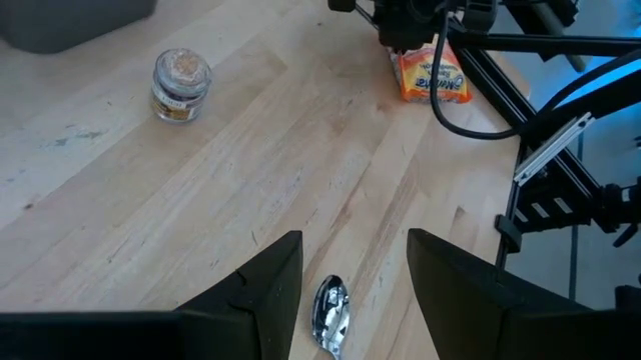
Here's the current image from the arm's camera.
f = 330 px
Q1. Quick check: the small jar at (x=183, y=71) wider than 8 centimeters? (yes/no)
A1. no

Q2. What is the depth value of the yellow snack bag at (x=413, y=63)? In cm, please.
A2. Looks like 43.3 centimeters.

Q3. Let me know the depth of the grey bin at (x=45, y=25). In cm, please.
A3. The camera is 21.6 centimeters from the grey bin at (x=45, y=25).

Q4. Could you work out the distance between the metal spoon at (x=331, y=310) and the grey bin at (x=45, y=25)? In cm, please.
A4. Roughly 29.2 centimeters.

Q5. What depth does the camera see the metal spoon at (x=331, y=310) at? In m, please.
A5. It's roughly 0.270 meters from the lens.

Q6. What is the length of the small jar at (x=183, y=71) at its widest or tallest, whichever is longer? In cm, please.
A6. 5.9 centimeters end to end.

